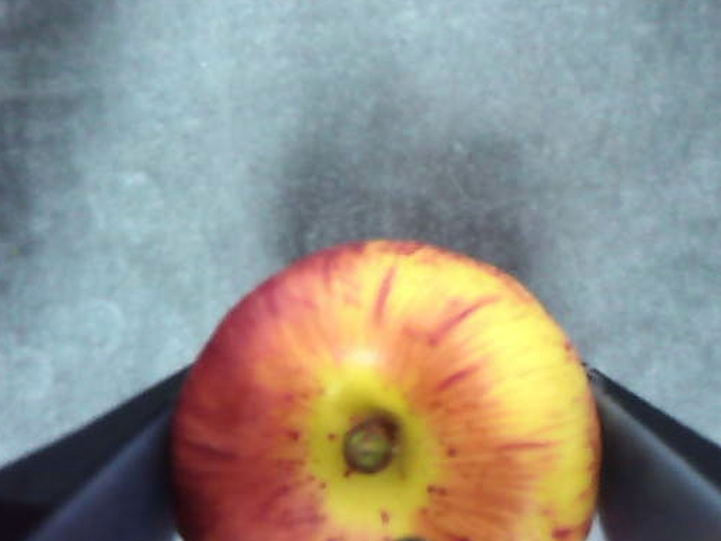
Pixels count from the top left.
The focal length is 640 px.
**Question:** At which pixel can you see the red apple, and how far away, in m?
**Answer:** 385,410, 0.09 m

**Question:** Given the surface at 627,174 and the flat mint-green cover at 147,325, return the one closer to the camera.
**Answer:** not in the image

